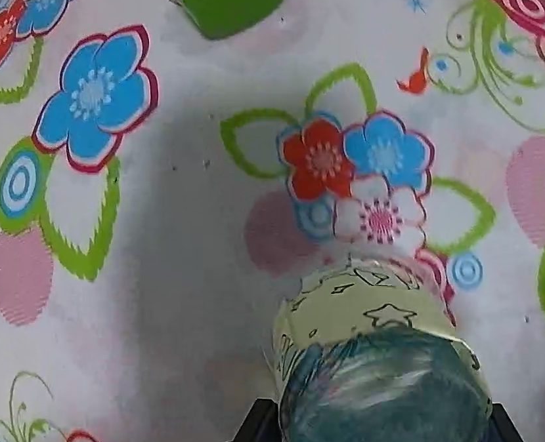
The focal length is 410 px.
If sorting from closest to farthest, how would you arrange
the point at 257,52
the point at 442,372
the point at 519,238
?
1. the point at 442,372
2. the point at 519,238
3. the point at 257,52

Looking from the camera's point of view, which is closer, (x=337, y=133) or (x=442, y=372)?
(x=442, y=372)

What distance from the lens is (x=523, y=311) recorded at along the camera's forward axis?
0.16 meters

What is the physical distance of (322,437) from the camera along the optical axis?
8.8 centimetres

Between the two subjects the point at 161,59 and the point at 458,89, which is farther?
the point at 161,59

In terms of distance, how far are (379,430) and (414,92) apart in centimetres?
15.7

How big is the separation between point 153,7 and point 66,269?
156 mm

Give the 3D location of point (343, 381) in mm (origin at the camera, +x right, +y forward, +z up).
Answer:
(15, 86, -37)

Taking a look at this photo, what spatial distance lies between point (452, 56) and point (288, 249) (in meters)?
0.13

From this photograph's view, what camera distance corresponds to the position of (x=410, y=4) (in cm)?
19.4

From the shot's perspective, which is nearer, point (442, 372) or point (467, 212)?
point (442, 372)

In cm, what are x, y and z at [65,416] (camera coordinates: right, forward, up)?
(-12.0, 18.3, -9.6)

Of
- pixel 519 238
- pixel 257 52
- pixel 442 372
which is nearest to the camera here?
pixel 442 372

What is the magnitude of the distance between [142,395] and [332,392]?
5.06 inches

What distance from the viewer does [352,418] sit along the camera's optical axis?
0.285 feet

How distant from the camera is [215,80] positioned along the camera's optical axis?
0.20 m

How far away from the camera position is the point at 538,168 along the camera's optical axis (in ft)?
0.55

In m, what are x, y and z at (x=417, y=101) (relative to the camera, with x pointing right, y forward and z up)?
(0.066, 0.182, 0.060)

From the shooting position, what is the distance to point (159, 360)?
17.9cm

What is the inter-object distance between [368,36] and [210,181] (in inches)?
4.24

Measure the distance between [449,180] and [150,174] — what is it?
14.3cm

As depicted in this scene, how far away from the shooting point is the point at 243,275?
180 millimetres

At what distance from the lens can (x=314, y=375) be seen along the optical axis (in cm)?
8.8
